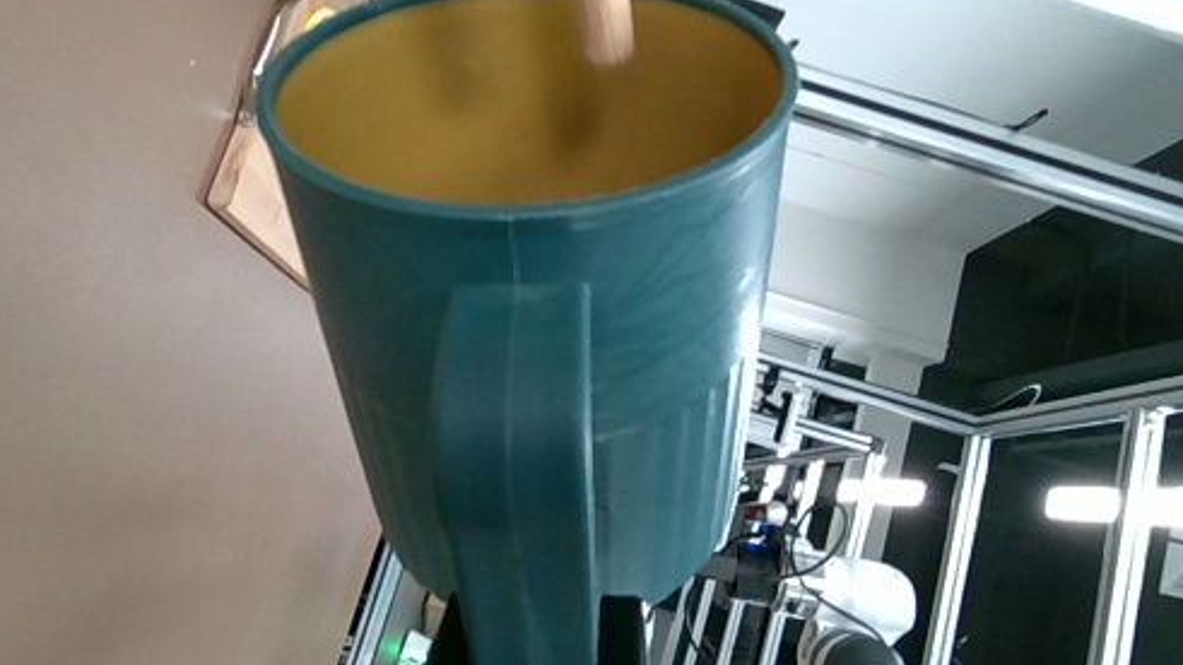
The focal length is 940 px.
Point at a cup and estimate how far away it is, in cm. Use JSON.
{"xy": [533, 232], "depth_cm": 10.7}
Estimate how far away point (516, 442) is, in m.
0.098
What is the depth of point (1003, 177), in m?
0.848
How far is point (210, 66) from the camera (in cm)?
60.8
